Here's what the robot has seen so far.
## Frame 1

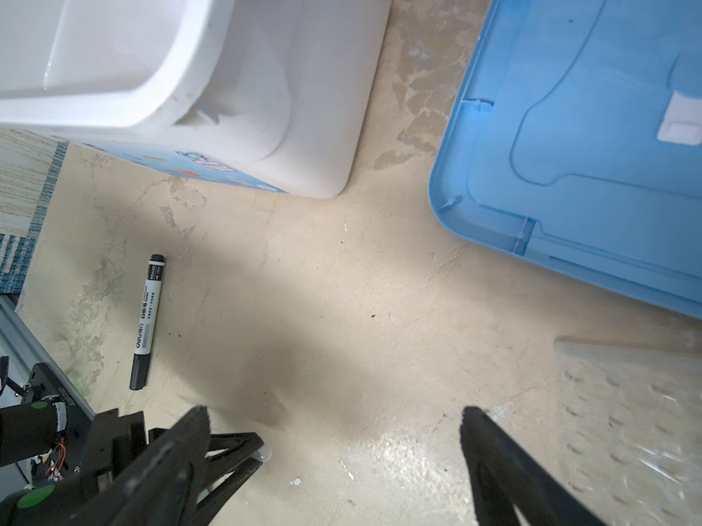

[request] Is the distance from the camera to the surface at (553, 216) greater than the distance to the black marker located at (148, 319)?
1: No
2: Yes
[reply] 1: No
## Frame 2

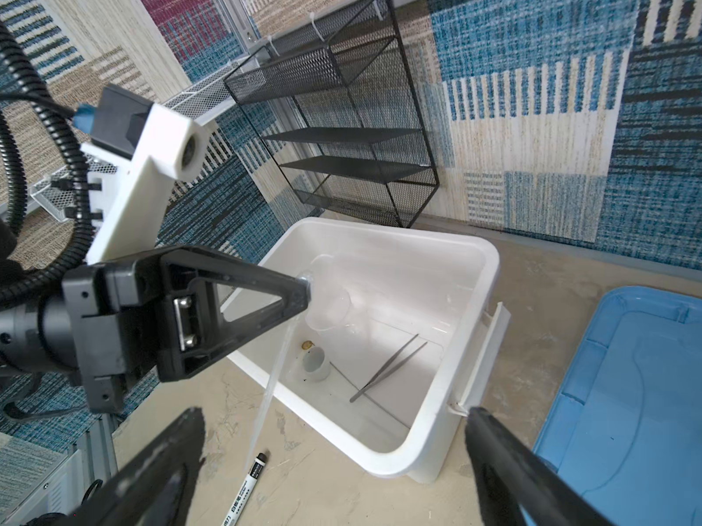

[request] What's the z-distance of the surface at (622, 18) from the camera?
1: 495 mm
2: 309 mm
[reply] 2: 309 mm
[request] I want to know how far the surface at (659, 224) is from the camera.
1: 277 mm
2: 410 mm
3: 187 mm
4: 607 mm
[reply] 2: 410 mm
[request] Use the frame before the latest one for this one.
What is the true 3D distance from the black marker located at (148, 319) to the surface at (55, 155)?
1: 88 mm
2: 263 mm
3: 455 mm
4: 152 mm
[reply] 3: 455 mm
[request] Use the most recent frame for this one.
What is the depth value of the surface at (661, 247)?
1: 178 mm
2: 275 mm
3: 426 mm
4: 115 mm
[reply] 3: 426 mm
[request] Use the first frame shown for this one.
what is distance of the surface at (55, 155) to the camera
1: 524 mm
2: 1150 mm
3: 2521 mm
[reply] 1: 524 mm
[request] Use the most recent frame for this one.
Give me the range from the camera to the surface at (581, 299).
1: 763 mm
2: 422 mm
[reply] 2: 422 mm
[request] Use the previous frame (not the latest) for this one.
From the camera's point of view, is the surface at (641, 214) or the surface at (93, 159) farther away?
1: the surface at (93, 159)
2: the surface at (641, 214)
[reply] 1: the surface at (93, 159)
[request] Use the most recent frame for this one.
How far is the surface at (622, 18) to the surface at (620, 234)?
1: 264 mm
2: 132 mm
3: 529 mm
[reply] 1: 264 mm
